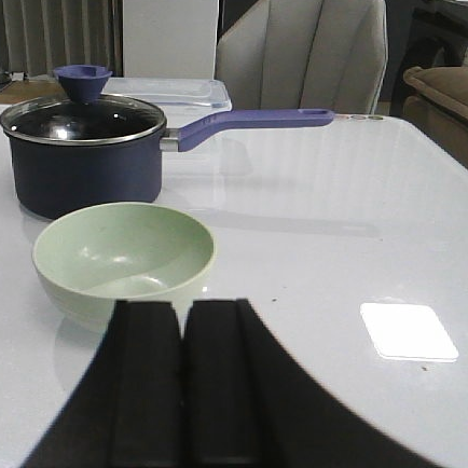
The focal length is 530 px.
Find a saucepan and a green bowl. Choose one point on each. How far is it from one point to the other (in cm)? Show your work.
Saucepan: pixel (85, 149), depth ≈ 50.3 cm
Green bowl: pixel (102, 255), depth ≈ 46.6 cm
Gap across the image ≈ 9.8 cm
Depth gap = 50.3 - 46.6 = 3.7 cm
Straight-line distance = √(gap across the image² + depth gap²) = √(9.8² + 3.7²) = 10.5 cm
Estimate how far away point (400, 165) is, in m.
0.71
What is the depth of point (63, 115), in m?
0.58
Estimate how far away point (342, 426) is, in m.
0.07
